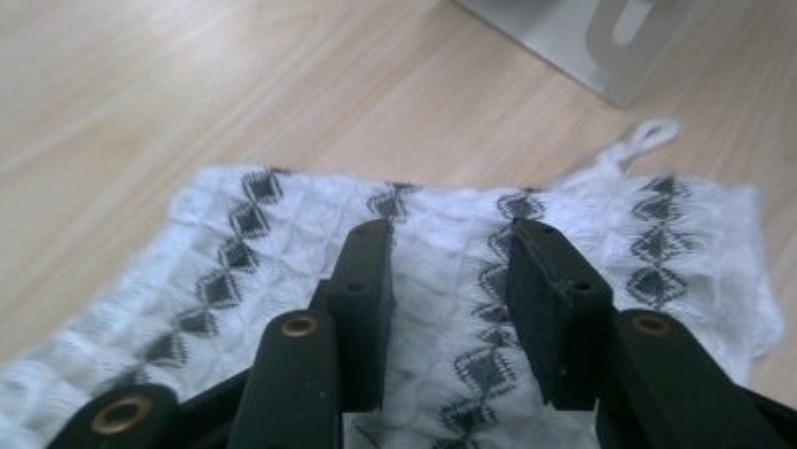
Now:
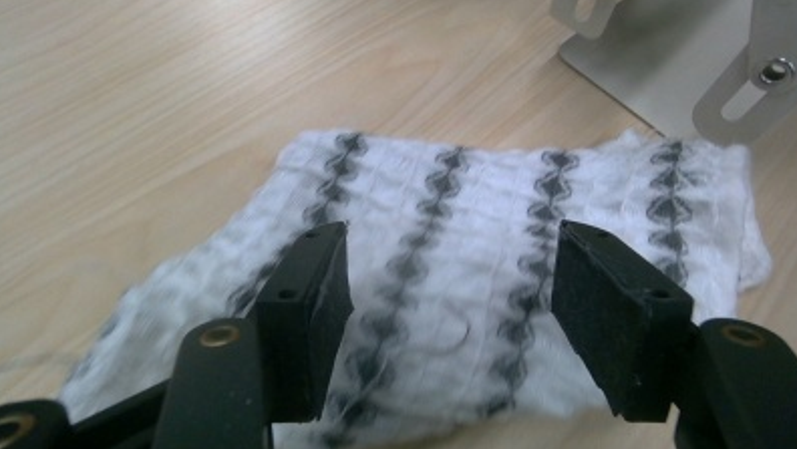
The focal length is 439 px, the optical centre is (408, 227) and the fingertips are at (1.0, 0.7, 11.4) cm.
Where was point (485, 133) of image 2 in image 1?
[367, 87]
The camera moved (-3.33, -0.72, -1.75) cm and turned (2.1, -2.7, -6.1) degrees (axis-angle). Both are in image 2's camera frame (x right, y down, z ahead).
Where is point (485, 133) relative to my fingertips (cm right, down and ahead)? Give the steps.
In image 1: (367, 87)
Lens distortion: small
Corrected for the turn = (367, 87) rotated by (-2.1, 2.7, 6.1) degrees = (402, 102)
Disparity in x = 402 - 485 = -83 px
Pixels from centre = 402 - 408 = -6 px
Depth = (focal length * move right - pixels from centre * move ahead) / disparity = (439 * (-3.33) - (-6) * (-1.75)) / (-83) = (-1461.87 - 10.5) / (-83) = -1472.37 / (-83) = 17.7 cm
Right of the camera = (x - centre x) * depth / focal length = (485 - 408) * 17.7 / 439 = 3.1 cm
Down from the camera = (y - centre y) * depth / focal length = (133 - 227) * 17.7 / 439 = -3.8 cm
Offset = (right, down, depth) - fingertips = (3.1, -3.8, 17.7) - (1.0, 0.7, 11.4) = (2.1, -4.5, 6.3) cm
Is that point where the fingertips would close? no
